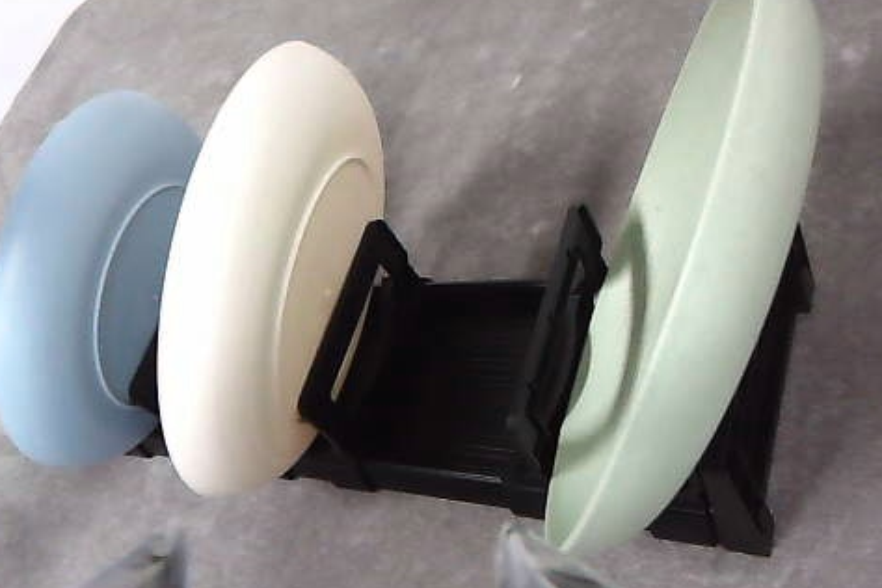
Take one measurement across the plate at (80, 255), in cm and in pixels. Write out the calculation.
Actual span ~ 17.3 cm
Opposite edges: (55, 463), (111, 91)
Span in the image = sqrt((111 - 55)**2 + (463 - 91)**2) = 376 px
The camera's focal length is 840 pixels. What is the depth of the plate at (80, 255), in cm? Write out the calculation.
Distance = focal length * actual span / span in the image = 840 * 17.3 / 376 = 38.6 cm
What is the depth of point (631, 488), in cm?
21.5
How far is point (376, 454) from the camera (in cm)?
40.8
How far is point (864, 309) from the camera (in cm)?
33.0
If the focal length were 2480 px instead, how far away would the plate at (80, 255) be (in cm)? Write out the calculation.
Distance = focal length * actual span / span in the image = 2480 * 17.3 / 376 = 114.1 cm
